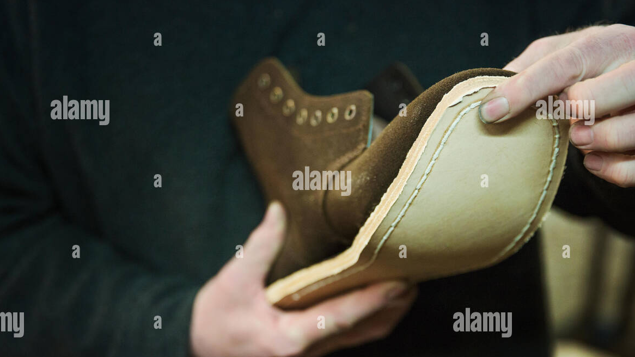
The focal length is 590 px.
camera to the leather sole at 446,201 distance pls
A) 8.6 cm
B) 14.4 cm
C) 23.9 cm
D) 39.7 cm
D)
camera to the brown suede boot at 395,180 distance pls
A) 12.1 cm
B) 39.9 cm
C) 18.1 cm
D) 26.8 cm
B)
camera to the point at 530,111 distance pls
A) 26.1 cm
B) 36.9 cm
B)
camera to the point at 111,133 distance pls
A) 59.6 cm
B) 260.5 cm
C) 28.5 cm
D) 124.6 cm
A)
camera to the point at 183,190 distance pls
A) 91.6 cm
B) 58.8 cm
B)
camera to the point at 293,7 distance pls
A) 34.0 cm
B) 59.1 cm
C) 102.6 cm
B)
